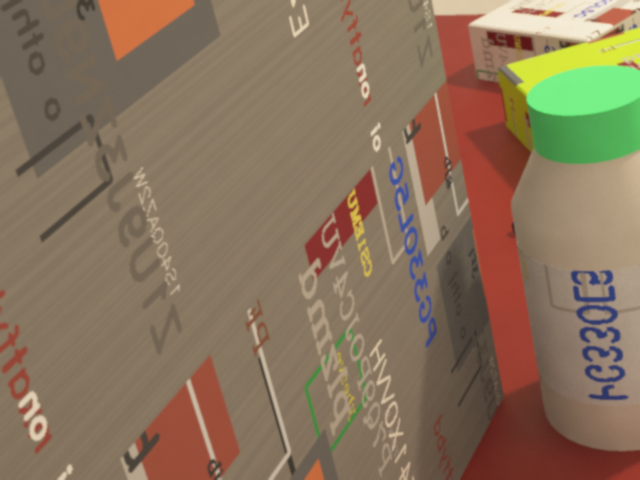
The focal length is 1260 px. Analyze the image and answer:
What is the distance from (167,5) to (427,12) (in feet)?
0.36

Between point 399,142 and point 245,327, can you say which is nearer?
point 245,327

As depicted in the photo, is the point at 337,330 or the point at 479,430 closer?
the point at 337,330

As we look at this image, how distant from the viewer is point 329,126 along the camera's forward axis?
26.6 cm

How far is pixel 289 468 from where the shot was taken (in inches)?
10.06

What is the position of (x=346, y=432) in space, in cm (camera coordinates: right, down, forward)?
(0.6, 4.2, 27.7)

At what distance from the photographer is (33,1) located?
0.18m

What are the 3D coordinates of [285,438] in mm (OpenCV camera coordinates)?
(-7, 40, 254)

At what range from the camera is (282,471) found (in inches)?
9.96

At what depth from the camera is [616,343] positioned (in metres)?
0.32

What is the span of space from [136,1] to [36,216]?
0.04 m

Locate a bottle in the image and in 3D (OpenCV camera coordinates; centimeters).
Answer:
(584,252), at (6.5, 0.3, 30.8)

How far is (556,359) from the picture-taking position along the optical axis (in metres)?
0.33

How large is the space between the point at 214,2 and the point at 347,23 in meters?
0.05

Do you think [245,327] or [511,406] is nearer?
[245,327]

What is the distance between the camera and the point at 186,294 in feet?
0.72

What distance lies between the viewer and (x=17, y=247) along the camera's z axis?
0.599 ft

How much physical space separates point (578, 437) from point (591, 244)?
0.06 meters
